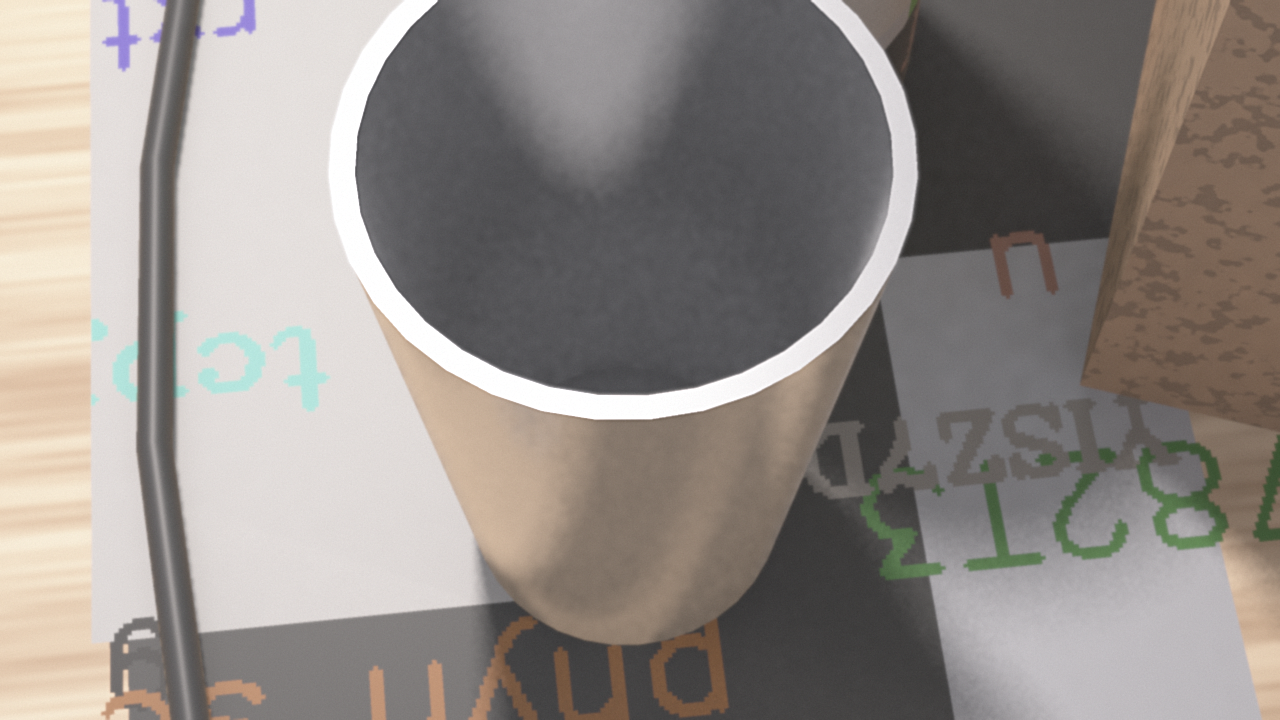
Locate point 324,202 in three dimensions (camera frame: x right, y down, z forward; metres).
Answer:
(-0.057, -0.028, 0.415)

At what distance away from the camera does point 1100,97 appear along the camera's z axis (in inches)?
16.76

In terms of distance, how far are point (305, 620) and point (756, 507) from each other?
0.091 metres

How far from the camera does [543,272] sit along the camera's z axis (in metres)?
0.366

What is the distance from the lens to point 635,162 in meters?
0.348

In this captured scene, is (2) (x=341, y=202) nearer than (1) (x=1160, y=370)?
Yes

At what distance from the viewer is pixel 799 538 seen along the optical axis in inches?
15.20

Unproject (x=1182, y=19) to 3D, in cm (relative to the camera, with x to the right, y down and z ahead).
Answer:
(8.6, -5.4, 36.6)

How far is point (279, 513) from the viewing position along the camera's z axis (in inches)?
15.27

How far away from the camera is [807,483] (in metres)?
0.391

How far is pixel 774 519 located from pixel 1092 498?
2.74 inches

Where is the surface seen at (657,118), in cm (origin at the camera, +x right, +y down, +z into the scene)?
(0.3, -3.5, 33.8)

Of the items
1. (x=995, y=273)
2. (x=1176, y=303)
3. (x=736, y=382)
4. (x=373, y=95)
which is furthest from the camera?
(x=995, y=273)

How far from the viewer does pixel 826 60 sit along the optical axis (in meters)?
0.307

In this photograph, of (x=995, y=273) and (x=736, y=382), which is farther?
(x=995, y=273)

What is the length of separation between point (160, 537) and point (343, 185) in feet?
0.366

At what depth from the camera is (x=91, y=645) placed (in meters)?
0.377

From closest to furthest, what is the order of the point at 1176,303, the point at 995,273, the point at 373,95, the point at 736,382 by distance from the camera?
1. the point at 736,382
2. the point at 373,95
3. the point at 1176,303
4. the point at 995,273

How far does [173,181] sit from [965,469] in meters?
0.149

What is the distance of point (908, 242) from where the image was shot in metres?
0.412

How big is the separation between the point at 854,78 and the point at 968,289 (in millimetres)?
112

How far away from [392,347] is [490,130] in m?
0.046
